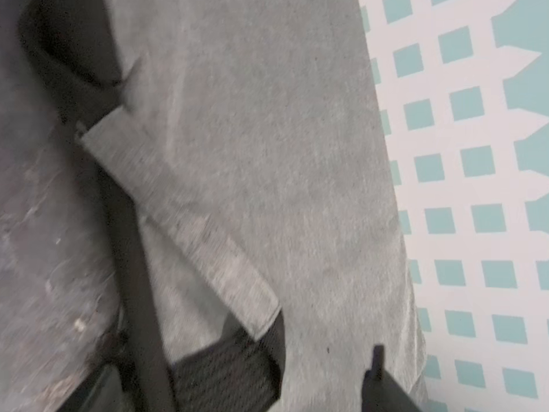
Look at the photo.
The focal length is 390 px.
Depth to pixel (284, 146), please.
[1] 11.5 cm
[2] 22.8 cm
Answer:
2
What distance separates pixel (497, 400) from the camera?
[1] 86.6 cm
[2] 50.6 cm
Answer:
2
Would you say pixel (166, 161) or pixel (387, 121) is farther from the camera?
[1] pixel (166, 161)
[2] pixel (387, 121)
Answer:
2
